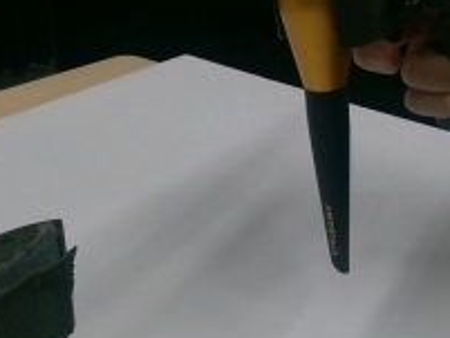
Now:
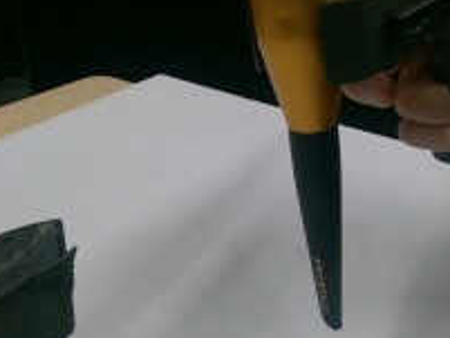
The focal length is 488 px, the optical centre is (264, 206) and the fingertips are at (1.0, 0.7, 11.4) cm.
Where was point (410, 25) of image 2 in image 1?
out of view
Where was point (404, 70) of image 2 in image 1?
[411, 44]
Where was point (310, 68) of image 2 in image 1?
[324, 34]
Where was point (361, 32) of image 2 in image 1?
[367, 4]
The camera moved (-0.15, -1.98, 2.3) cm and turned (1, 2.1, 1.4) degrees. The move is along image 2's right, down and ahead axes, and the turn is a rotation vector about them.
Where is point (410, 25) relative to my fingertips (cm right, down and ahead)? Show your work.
Same point in image 1: out of view, so can't triangulate
Estimated depth ≈ 13.8 cm
Right of the camera = (x - centre x) * depth / focal length = (410 - 264) * 13.8 / 488 = 4.1 cm
Down from the camera = (y - centre y) * depth / focal length = (25 - 206) * 13.8 / 488 = -5.1 cm
Offset = (right, down, depth) - fingertips = (4.1, -5.1, 13.8) - (1.0, 0.7, 11.4) = (3.1, -5.8, 2.4) cm
If I closed now, would that point be between the fingertips? no
